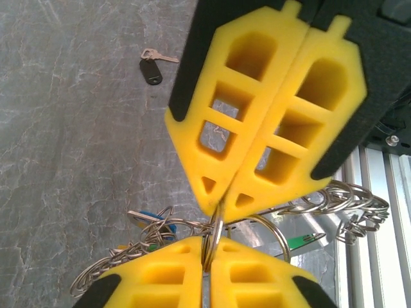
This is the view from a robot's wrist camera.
Operator: By how much should the gripper move forward to bring its tips level with the dark tag at (152, 67)?
(A) 11.4 inches
(B) 21.2 inches
Robot: A
Operator: so is the dark tag at (152, 67) left of the tool tip or what
(A) Yes
(B) No
Robot: A
Operator: From the hand camera, give the dark tag at (152, 67)'s vertical offset from the gripper centerline.
(A) down by 1.2 inches
(B) up by 1.2 inches
Robot: B
